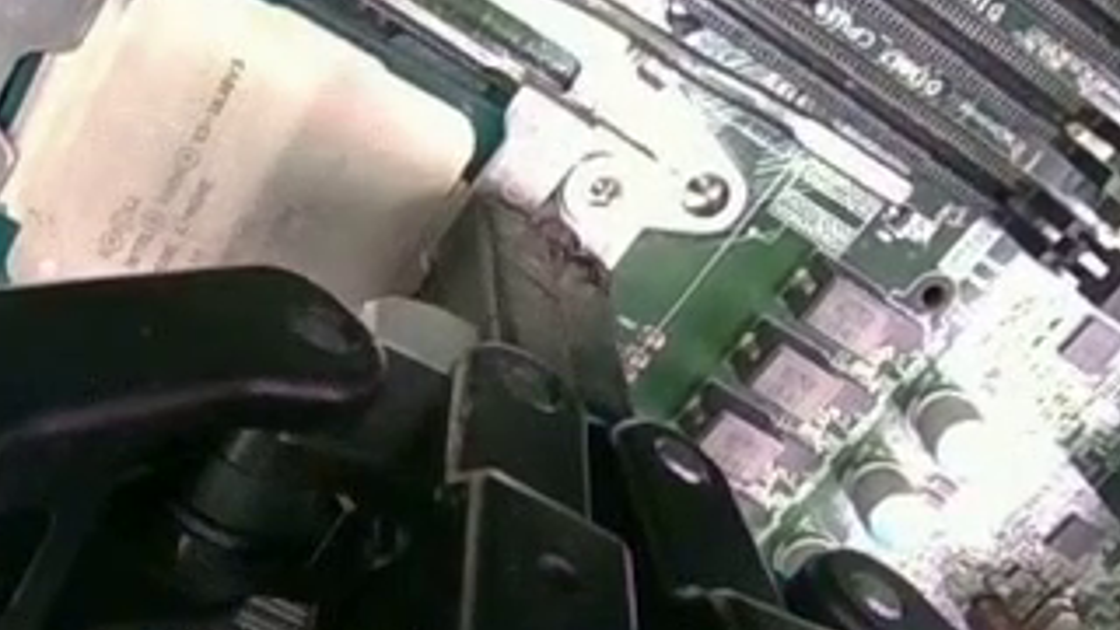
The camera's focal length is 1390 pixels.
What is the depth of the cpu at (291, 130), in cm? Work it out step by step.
True size ≈ 4.8 cm
Edge pixels: (23, 116), (474, 140)
Size in the image = √((474 - 23)² + (140 - 116)²) = 452 px
Distance = focal length × true size / size in the image = 1390 × 4.8 / 452 = 14.8 cm
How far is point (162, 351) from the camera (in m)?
0.10
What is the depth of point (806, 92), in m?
0.16
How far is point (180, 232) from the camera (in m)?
0.15
